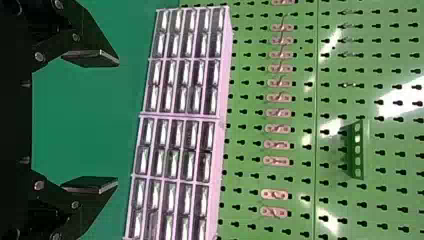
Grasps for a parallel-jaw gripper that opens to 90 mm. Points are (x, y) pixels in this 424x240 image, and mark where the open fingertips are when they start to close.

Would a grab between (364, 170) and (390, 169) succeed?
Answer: No

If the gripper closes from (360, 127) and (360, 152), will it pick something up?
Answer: No

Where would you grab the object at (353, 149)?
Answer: [[347, 136], [373, 162]]

